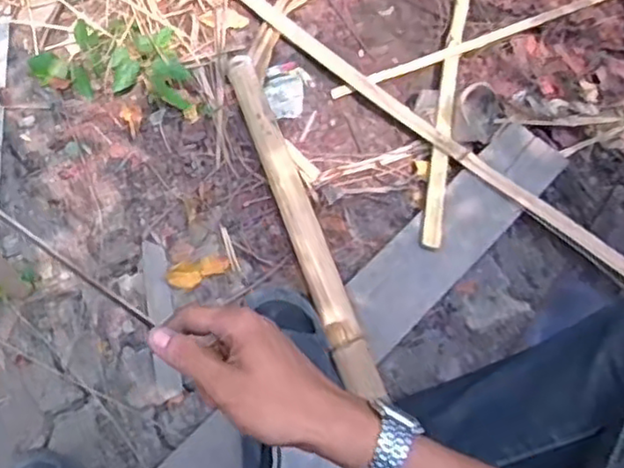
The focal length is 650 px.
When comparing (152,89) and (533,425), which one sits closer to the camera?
(533,425)

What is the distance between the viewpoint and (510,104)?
1093 mm

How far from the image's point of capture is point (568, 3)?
116.0cm

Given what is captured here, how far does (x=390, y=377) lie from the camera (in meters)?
0.92

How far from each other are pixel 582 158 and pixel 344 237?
1.311 ft

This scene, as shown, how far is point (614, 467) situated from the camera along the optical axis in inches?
23.24

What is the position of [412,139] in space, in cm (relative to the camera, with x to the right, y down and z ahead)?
(14.2, -15.0, 104.7)

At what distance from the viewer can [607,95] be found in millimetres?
1131

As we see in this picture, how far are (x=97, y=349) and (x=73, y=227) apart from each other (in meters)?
0.18

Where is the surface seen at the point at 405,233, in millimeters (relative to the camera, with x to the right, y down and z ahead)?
(116, -8, 965)

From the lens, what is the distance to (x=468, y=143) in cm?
102.8

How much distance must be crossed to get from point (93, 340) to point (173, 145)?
31.5 centimetres

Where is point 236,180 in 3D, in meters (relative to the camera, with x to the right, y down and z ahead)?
(-0.119, -0.082, 0.995)

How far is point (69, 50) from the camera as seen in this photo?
102.0 cm

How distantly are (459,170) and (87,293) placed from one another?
1.861ft

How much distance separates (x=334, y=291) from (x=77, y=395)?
1.166ft

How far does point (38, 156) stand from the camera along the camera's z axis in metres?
0.95

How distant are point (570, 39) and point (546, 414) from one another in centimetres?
72.4

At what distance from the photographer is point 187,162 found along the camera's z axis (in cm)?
99.3
